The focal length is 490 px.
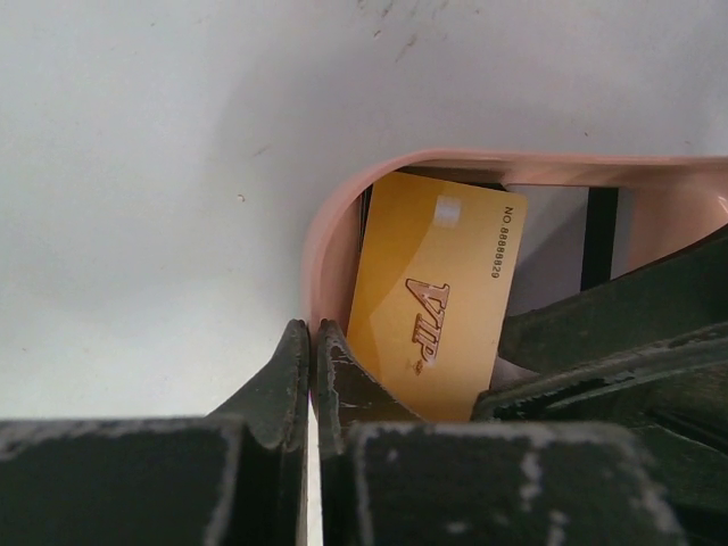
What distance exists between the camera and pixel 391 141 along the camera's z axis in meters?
0.18

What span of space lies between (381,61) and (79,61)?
9.7cm

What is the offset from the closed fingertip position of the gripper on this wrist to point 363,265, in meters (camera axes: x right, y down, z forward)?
(0.014, -0.021, 0.016)

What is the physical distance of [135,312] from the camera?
15.5 cm

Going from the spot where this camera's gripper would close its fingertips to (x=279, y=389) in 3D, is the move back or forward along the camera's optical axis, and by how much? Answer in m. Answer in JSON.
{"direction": "back", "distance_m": 0.057}

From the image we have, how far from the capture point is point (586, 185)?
20.4cm

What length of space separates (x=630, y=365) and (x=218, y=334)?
0.12 m

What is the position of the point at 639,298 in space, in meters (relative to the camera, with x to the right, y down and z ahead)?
(0.085, 0.008, 0.159)

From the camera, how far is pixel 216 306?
0.16 metres

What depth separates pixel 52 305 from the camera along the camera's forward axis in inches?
5.75

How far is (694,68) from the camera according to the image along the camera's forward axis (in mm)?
218

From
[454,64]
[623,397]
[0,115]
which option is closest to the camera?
[623,397]

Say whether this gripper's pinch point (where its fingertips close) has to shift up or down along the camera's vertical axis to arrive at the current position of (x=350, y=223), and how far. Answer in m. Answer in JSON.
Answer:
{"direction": "up", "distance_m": 0.035}

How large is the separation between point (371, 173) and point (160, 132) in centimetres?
6.9

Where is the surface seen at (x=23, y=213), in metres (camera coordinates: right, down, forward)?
(-0.104, -0.018, 0.140)

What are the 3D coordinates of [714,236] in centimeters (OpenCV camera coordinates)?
(10.3, -1.1, 15.3)

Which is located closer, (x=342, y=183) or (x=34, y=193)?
(x=34, y=193)

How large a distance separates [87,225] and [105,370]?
4.8 cm

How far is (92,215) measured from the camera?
14.6 cm

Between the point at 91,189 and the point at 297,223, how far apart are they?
0.219ft

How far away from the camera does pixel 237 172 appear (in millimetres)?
160

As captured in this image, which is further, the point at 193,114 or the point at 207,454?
the point at 193,114

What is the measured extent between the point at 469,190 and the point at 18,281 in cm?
14.6

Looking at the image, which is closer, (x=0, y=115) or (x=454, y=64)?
(x=0, y=115)

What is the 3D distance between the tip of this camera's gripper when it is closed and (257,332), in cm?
3.1

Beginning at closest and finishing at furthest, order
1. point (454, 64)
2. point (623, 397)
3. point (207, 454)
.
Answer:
1. point (207, 454)
2. point (623, 397)
3. point (454, 64)

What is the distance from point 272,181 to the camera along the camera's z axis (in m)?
0.16
